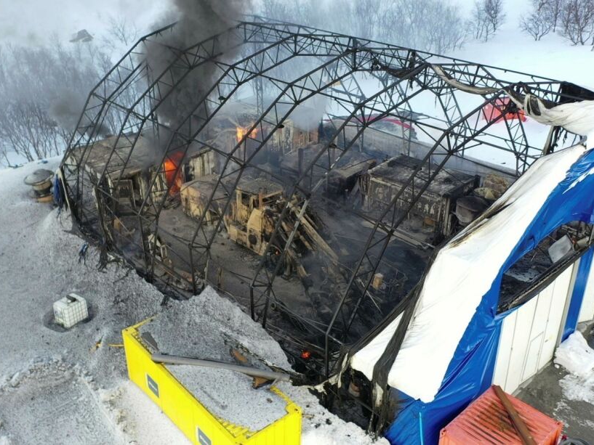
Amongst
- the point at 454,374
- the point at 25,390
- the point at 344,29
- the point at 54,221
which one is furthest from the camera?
the point at 344,29

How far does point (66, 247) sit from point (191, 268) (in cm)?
776

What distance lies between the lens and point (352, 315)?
1756 cm

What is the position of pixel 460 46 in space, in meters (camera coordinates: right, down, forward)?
(17.61, -18.96, 63.77)

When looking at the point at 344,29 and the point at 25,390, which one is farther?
the point at 344,29

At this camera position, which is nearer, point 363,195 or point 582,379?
point 582,379

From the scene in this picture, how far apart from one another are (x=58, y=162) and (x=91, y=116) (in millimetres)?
12707

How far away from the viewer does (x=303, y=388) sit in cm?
1703

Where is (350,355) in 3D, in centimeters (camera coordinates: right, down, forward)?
(137, 341, 1505)

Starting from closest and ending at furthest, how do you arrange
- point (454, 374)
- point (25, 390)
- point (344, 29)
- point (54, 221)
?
point (454, 374)
point (25, 390)
point (54, 221)
point (344, 29)

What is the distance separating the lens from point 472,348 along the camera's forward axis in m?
14.4

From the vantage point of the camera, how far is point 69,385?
17.6m

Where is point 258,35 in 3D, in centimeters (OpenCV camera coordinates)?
(-225, -1091, 3416)

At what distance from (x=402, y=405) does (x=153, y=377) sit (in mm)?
6618

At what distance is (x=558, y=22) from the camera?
6542 cm

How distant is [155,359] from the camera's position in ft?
49.8

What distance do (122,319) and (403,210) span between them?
13050mm

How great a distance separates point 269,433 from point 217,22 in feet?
64.6

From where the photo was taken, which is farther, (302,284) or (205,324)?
(302,284)

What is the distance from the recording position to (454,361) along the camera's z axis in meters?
14.1

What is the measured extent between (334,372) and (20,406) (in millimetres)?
9121

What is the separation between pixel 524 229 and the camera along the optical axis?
1370 cm

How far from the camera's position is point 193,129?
95.5ft
